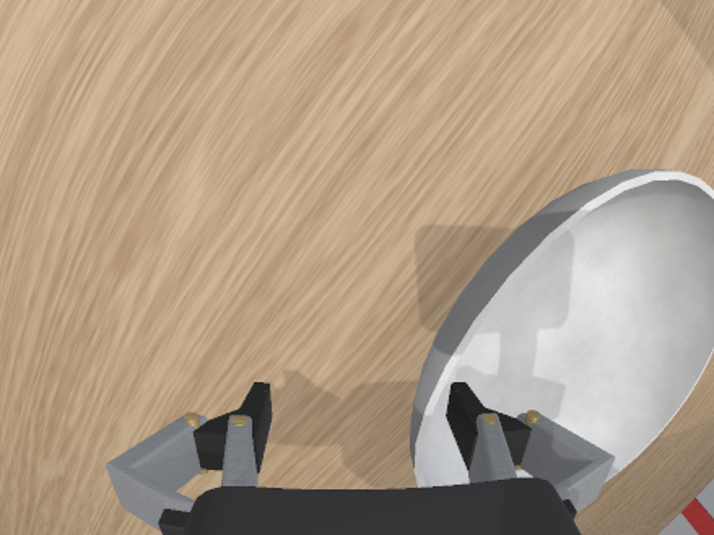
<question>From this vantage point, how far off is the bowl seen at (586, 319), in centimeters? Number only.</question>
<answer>19.0</answer>
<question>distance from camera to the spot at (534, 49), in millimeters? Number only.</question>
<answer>133</answer>
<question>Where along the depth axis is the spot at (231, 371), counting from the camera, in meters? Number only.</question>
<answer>0.159</answer>
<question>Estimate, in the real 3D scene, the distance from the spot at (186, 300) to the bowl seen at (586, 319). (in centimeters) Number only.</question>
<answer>18.8</answer>
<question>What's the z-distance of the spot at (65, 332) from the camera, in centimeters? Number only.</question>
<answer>13.6</answer>
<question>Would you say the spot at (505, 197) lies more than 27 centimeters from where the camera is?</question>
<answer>No.</answer>
